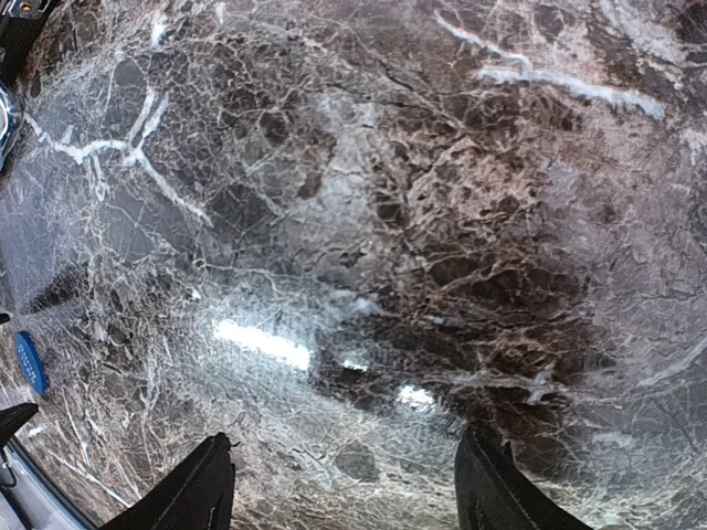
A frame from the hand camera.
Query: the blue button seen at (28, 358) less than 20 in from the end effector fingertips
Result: yes
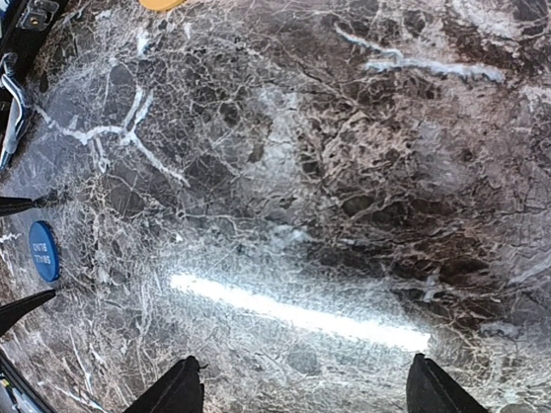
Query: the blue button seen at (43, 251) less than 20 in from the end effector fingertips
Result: yes
